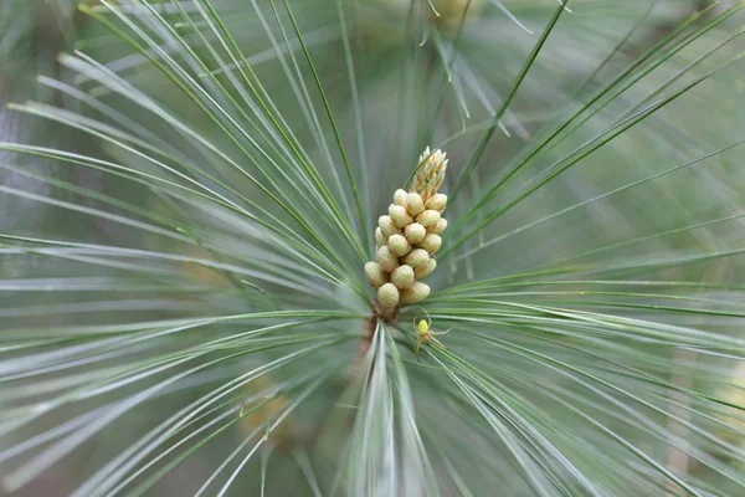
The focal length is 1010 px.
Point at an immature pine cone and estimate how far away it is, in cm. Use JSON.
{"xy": [410, 236], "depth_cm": 30.0}
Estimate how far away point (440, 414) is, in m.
0.386
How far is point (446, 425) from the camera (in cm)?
38.0
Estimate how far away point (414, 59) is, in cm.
39.4
